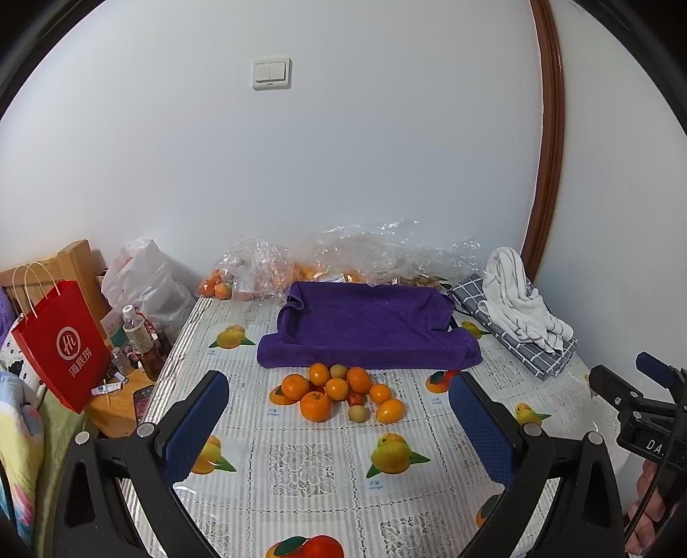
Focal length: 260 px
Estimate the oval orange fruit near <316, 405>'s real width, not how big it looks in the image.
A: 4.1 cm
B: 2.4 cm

A

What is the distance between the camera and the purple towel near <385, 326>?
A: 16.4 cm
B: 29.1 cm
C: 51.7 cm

C

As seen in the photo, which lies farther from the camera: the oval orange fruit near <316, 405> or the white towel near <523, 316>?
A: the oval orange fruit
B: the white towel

B

